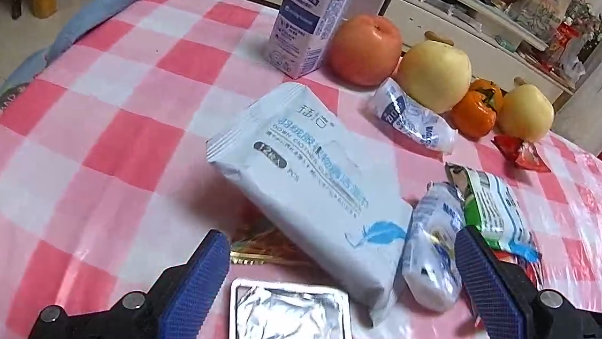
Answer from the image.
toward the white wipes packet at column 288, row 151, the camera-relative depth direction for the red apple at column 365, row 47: closer
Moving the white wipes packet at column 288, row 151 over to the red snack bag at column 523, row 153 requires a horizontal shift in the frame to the right.
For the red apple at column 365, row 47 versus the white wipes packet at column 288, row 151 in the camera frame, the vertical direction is up.
